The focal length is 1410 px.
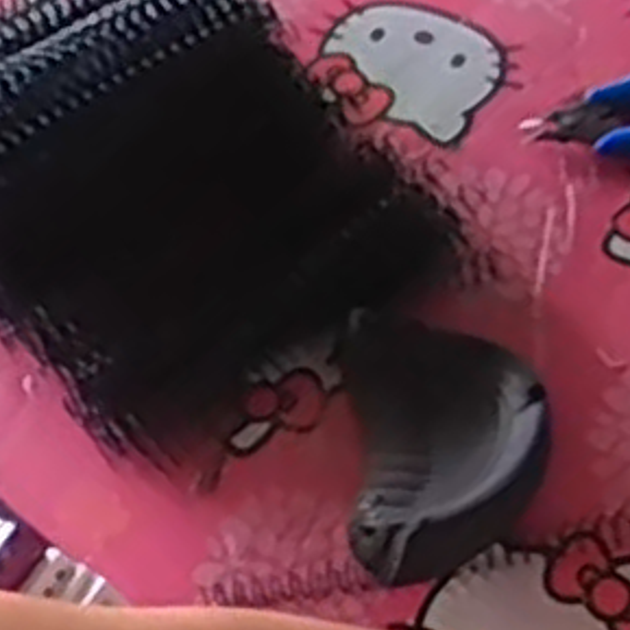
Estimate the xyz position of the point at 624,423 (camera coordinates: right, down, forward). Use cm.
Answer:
(11.0, 3.9, 50.0)

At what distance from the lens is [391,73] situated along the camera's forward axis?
1.973ft

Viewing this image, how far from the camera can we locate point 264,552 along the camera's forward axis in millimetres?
478

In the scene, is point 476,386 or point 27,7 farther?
point 27,7

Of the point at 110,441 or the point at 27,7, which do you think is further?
the point at 27,7

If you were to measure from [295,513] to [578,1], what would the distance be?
27.4 cm

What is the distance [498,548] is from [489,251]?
12.8 centimetres

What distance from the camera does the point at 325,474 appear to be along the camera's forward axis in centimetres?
49.3

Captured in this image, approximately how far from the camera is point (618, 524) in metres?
0.473

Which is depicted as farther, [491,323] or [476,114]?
[476,114]

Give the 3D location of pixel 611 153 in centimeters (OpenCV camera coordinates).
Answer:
(11.9, -6.4, 56.5)

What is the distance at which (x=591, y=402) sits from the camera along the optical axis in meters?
0.505

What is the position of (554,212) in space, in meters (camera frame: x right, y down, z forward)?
(0.094, -0.040, 0.555)

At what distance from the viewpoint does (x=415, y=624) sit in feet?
1.514

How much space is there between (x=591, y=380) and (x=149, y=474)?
0.533 feet

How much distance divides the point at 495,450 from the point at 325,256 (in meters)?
0.109

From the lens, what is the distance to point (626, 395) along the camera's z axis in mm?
505

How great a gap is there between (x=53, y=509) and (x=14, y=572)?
0.084 metres

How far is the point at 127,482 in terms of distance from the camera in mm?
496

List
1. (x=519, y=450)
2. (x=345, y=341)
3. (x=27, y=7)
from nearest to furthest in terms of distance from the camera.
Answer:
(x=519, y=450) < (x=345, y=341) < (x=27, y=7)

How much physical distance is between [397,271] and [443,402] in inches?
2.35

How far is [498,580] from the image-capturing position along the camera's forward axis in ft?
1.529

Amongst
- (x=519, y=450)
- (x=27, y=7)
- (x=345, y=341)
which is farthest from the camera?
(x=27, y=7)
